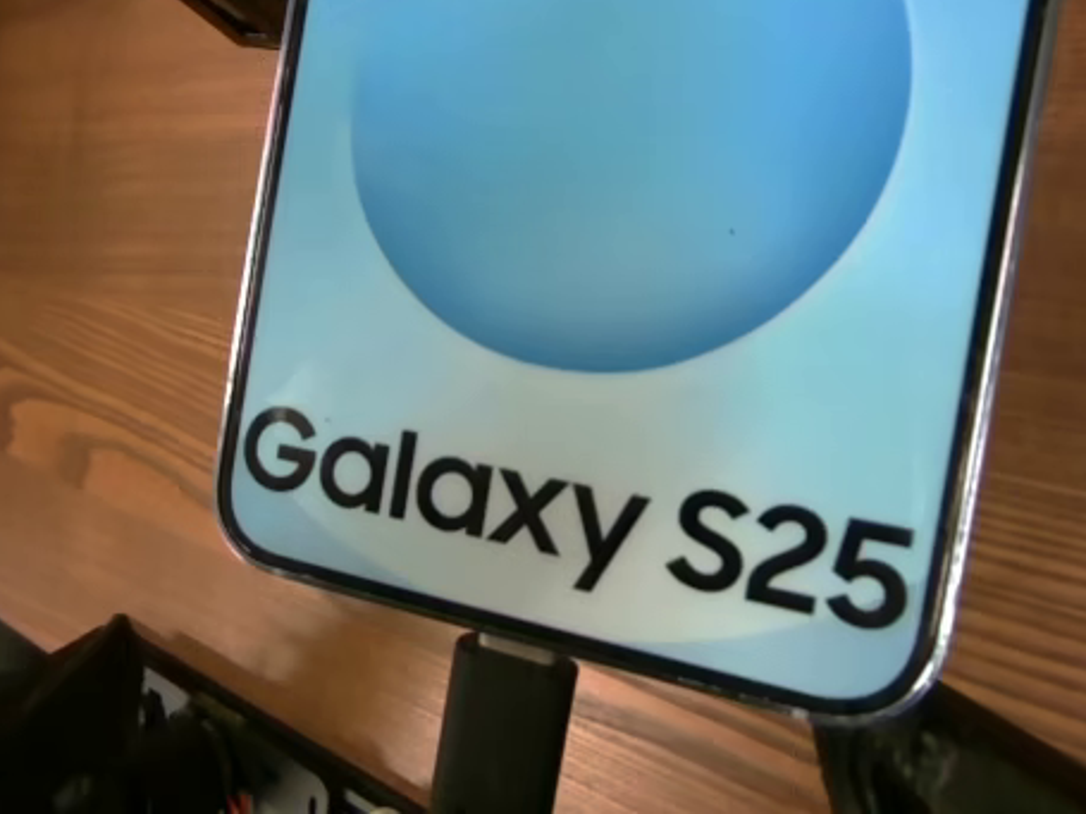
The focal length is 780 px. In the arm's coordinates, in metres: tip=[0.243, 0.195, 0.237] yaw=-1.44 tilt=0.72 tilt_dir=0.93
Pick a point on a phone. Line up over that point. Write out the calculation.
Phone: at (631, 261)
Spot straight below the gripper: (817, 500)
Gap right in the image ≈ 0.026 m (as if seen from straight overhead; perspective puts the point's pixel left of the landing spot)
Gap up in the image ≈ 0.045 m
Image right, in the arm's axes = (cos(yaw), sin(yaw)) = (cos(-1.44), sin(-1.44)) = (0.130, -0.991)
Image up, in the arm's axes = (-sin(yaw), cos(yaw)) = (0.991, 0.130)
Move = gap right × image right + gap up × image up = 0.026 × (0.130, -0.991) + 0.045 × (0.991, 0.130) = (0.048, -0.020) m
Goal = tip + move = (0.243, 0.195) + (0.048, -0.020) = (0.291, 0.175) m
Length of the move = √(0.048² + (-0.020)²) = 0.052 m
Lined up before moving (within 0.02 m)? 0.052 ≥ 0.02, so no
